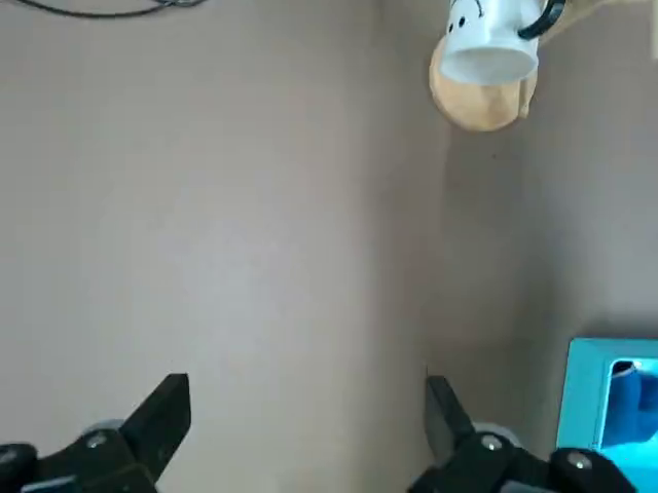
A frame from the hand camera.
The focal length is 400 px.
**Question:** Do we move right or left to line up with the white mug seen at (491, 35)?
[A] right
[B] left
**Answer:** A

**Question:** To aim at the white mug seen at (491, 35), must I shift up or down in what my camera sees?
[A] down
[B] up
**Answer:** B

